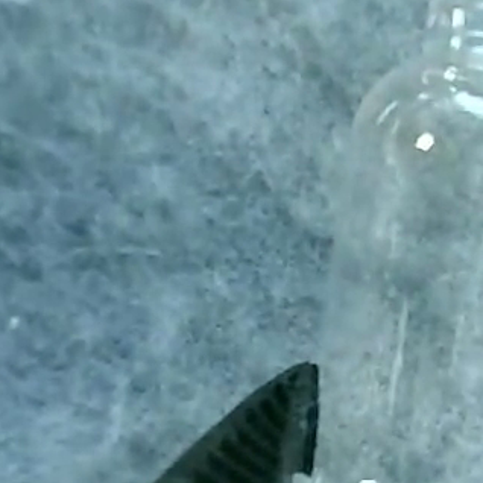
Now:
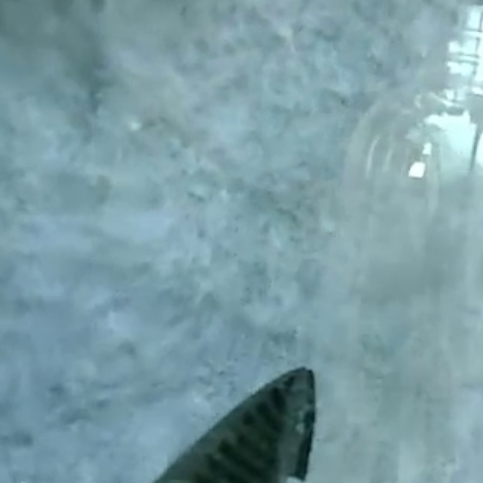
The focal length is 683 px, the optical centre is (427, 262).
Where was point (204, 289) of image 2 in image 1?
[256, 170]
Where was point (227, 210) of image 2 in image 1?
[296, 95]
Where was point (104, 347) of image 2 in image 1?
[140, 199]
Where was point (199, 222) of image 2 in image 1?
[266, 99]
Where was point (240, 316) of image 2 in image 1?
[285, 208]
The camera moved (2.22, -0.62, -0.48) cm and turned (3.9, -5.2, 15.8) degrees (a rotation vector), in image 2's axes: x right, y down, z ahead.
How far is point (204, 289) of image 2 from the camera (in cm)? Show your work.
Match in image 1: (256, 170)
Lens distortion: small
Corrected for the turn = (256, 170) rotated by (-3.9, 5.2, -15.8) degrees = (309, 258)
Parallax in x = 309 − 204 = 105 px
Pixels from centre = 309 − 427 = -118 px
Depth = (focal length × move right − pixels from centre × move ahead) / parallax = (683 × 2.22 − (-118) × (-0.48)) / 105 = (1516.26 − 56.64) / 105 = 1459.62 / 105 = 13.9 cm
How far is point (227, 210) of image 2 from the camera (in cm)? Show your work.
Match in image 1: (296, 95)
Lens distortion: small
Corrected for the turn = (296, 95) rotated by (-3.9, 5.2, -15.8) degrees = (327, 177)
Parallax in x = 327 − 227 = 100 px
Pixels from centre = 327 − 427 = -100 px
Depth = (focal length × move right − pixels from centre × move ahead) / parallax = (683 × 2.22 − (-100) × (-0.48)) / 100 = (1516.26 − 48) / 100 = 1468.26 / 100 = 14.7 cm
